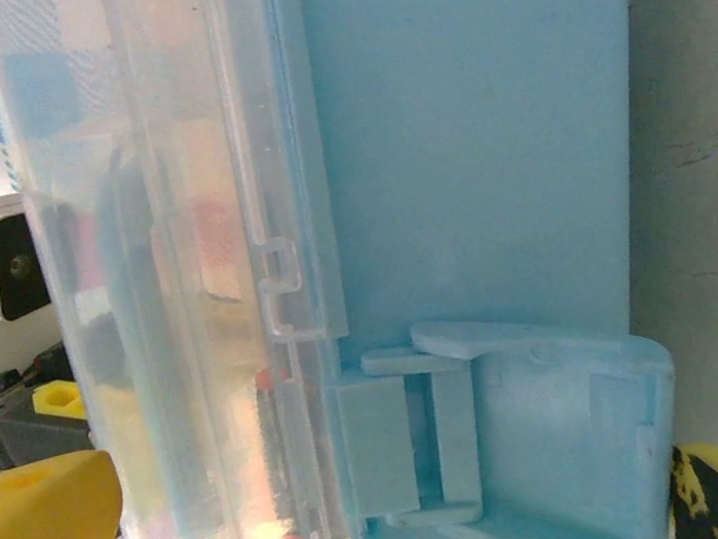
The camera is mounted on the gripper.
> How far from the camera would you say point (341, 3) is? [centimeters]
About 8.1 centimeters
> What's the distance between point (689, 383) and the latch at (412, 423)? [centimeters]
About 9.4 centimeters
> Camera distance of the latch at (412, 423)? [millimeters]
About 90 millimeters
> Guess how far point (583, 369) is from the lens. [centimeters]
About 8.2 centimeters
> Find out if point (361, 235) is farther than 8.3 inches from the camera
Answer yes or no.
No
